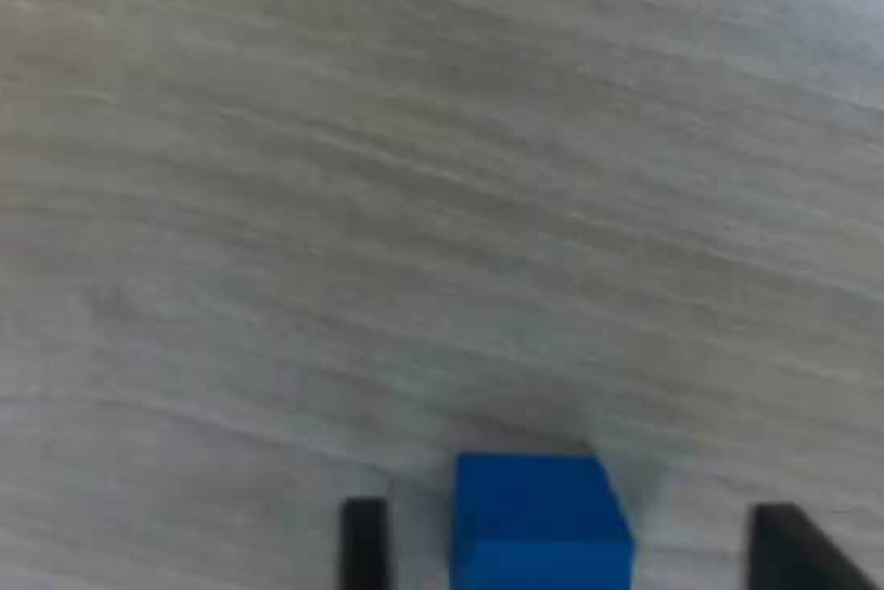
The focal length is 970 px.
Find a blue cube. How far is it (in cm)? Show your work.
Location: (541, 525)
Opposite edges: (453, 522), (627, 522)
Span in pixels = 627 - 453 = 174 px
True span: about 2.9 cm
Distance from the camera = focal length * true span / span in pixels = 970 * 2.9 / 174 = 16.2 cm
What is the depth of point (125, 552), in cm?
18.0
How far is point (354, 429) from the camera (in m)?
0.173
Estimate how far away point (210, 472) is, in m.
0.175
